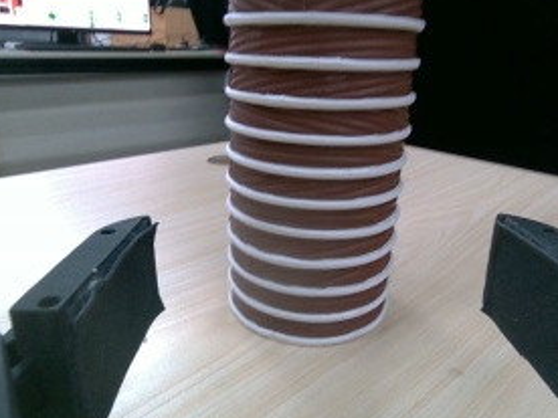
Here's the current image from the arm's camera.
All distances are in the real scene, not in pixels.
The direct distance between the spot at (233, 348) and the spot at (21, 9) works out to 1689 mm.
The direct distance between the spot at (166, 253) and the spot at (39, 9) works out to 1583 mm.
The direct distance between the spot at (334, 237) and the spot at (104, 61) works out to 1363 mm.
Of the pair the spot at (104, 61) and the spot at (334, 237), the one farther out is the spot at (104, 61).
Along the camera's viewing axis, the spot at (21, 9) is 1469 mm out.
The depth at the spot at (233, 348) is 207 mm.
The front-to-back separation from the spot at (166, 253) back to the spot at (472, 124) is 421 mm.
